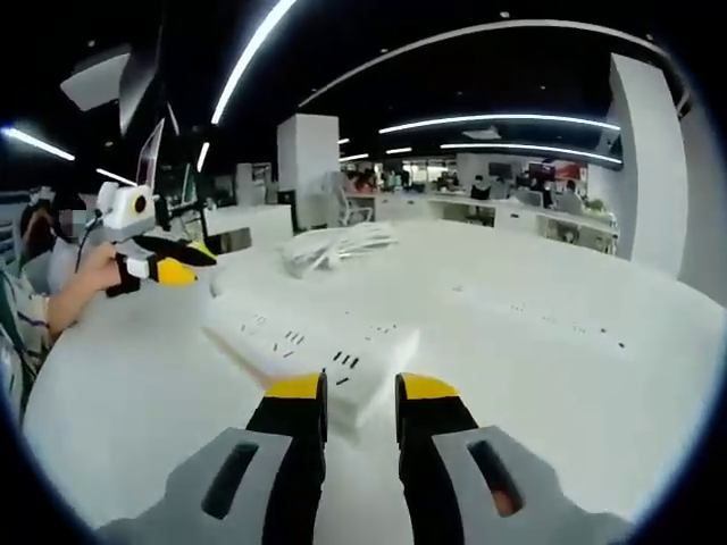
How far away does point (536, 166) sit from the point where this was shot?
~125.1in
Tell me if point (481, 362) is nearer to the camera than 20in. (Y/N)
Y
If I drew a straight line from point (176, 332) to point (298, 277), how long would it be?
~8.1in
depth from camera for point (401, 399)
~3.4in
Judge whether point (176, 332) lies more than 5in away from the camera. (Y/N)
Y
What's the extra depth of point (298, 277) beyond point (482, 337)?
~6.5in
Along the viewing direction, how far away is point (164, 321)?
~9.3in
